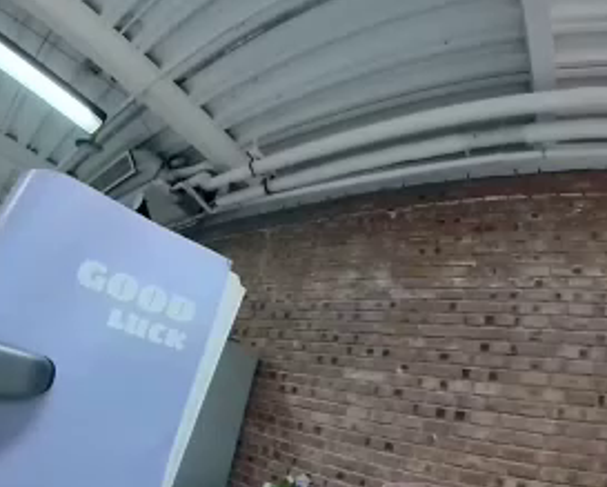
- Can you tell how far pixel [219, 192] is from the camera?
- 2.4 m.
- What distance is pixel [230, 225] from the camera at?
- 2.6 m, roughly.
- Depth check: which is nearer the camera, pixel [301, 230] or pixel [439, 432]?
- The nearer one is pixel [439, 432].
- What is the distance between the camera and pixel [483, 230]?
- 1.5 m from the camera.
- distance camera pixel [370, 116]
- That's 2.0 m.
